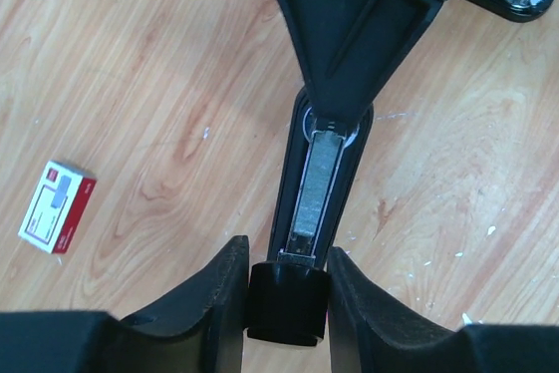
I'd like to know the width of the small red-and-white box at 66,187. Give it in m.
That'd be about 0.042 metres.
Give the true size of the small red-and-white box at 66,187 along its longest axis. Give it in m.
Around 0.071 metres, longest side.
